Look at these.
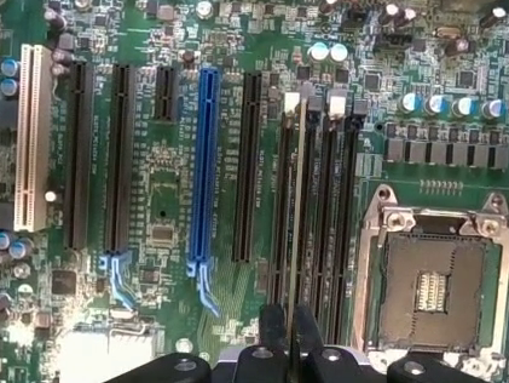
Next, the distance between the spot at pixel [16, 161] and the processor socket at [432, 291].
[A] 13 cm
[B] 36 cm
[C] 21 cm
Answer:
C
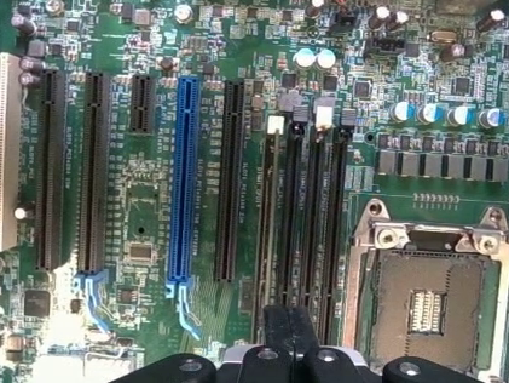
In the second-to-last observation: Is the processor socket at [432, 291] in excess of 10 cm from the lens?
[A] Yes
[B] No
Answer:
A
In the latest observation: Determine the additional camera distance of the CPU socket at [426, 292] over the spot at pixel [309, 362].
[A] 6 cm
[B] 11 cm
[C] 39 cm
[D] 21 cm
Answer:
B
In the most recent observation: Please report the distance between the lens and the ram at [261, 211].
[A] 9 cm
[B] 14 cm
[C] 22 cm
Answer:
C
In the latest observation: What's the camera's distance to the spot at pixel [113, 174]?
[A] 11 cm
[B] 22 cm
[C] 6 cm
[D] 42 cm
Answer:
B
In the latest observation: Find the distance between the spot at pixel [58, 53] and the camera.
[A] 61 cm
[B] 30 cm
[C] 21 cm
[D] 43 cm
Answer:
C
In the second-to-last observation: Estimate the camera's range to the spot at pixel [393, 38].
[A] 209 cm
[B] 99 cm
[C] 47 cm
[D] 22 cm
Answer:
D
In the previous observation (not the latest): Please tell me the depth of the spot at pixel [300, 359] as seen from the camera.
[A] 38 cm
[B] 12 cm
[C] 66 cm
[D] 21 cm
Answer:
B
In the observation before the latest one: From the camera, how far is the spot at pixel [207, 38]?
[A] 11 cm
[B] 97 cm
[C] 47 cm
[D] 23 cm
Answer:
D
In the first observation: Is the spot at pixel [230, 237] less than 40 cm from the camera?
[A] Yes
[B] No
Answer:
A
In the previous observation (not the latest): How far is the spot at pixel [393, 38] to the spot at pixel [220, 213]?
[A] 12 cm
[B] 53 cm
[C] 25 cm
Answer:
A
